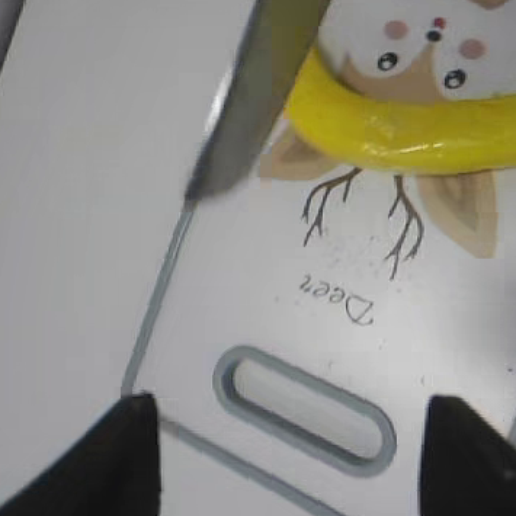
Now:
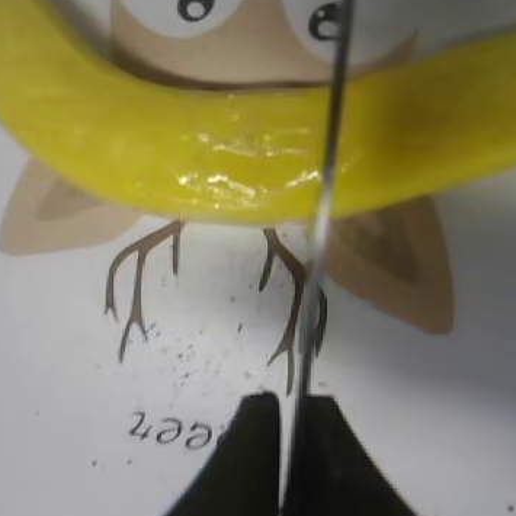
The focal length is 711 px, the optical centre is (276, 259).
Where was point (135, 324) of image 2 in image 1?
[316, 226]
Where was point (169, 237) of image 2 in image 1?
[345, 181]
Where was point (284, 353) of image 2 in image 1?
[393, 256]
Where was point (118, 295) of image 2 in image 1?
[311, 209]
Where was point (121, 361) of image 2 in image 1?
[304, 246]
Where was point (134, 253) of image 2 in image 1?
[324, 187]
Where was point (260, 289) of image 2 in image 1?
[388, 217]
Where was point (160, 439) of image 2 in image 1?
[315, 293]
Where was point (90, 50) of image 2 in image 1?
[329, 75]
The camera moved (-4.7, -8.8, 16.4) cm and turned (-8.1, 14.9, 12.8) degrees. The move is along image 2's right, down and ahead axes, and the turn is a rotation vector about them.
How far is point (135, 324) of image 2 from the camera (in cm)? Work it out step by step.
Match in image 1: (316, 226)
Lens distortion: small
Without the rotation = (316, 226) rotated by (8.1, -14.9, -12.8) degrees = (109, 135)
Disparity in y = 135 - 324 = -189 px
Pixels from centre = 135 - 259 = -124 px
Depth = (focal length * move down - pixels from centre * move ahead) / disparity = (711 * (-8.8) - (-124) * 16.4) / (-189) = (-6256.8 - (-2033.6)) / (-189) = -4223.2 / (-189) = 22.3 cm
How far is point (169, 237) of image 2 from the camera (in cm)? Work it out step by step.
Match in image 1: (345, 181)
Lens distortion: small
Without the rotation = (345, 181) rotated by (8.1, -14.9, -12.8) degrees = (128, 83)
Disparity in y = 83 - 237 = -154 px
Pixels from centre = 83 - 259 = -176 px
Depth = (focal length * move down - pixels from centre * move ahead) / disparity = (711 * (-8.8) - (-176) * 16.4) / (-154) = (-6256.8 - (-2886.4)) / (-154) = -3370.4 / (-154) = 21.9 cm
